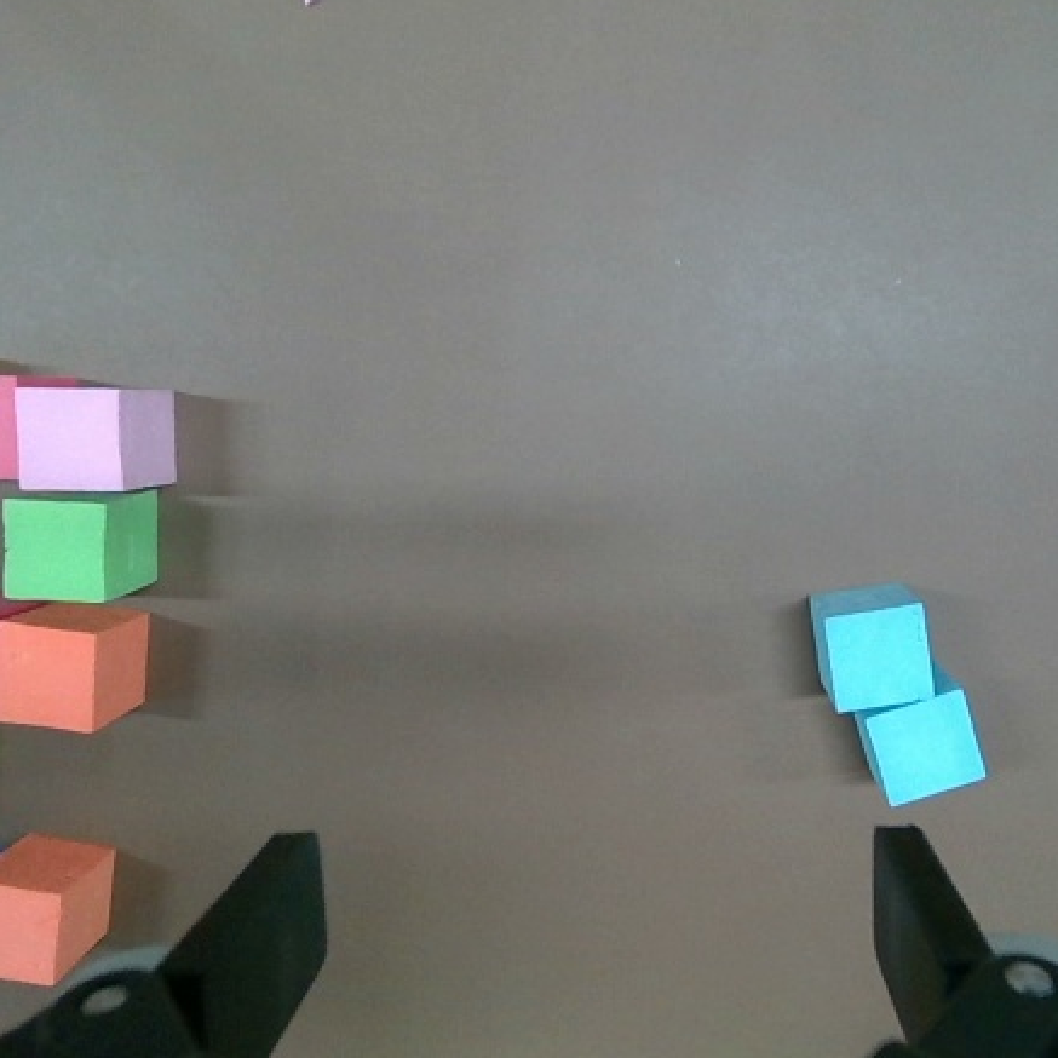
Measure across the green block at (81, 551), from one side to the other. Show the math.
True size ≈ 6.3 cm
Edges: (80, 494), (83, 601)
Size in the image = √((83 − 80)² + (601 − 494)²) = 107 px
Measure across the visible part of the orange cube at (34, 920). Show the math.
True size ≈ 8.7 cm
Edges: (28, 981), (43, 836)
Size in the image = √((43 − 28)² + (981 − 836)²) = 146 px
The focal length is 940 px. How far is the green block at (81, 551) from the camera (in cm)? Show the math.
Distance = focal length × true size / size in the image = 940 × 6.3 / 107 = 55.3 cm
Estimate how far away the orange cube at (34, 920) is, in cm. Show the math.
Distance = focal length × true size / size in the image = 940 × 8.7 / 146 = 56.0 cm
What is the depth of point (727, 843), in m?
0.624
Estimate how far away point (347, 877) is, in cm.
62.8
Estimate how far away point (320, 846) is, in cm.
62.5
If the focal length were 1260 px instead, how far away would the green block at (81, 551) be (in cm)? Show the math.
Distance = focal length × true size / size in the image = 1260 × 6.3 / 107 = 74.2 cm
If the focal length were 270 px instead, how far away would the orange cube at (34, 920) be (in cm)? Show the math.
Distance = focal length × true size / size in the image = 270 × 8.7 / 146 = 16.1 cm
